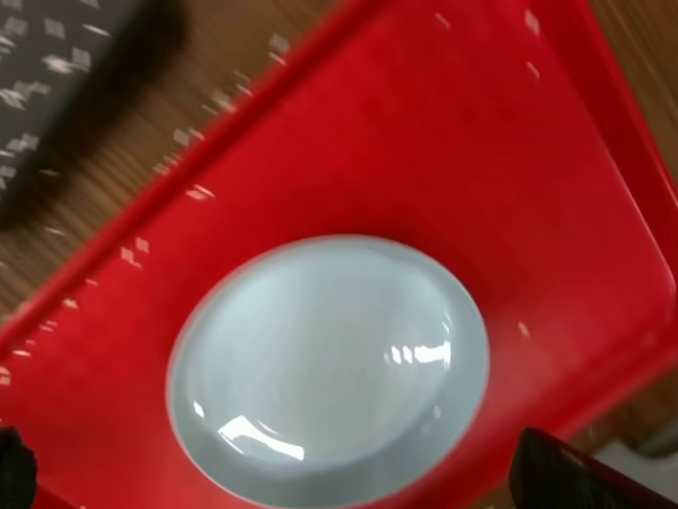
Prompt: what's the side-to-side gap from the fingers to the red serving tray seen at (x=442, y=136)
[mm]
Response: 87 mm to the right

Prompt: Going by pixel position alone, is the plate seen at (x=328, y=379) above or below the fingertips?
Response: Above

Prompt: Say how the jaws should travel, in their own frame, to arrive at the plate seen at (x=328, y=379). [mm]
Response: 34 mm to the right, 116 mm down, 175 mm forward

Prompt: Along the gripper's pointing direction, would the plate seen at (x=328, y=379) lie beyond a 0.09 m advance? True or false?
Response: True

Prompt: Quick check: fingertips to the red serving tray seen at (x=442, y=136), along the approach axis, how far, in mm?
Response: 191 mm

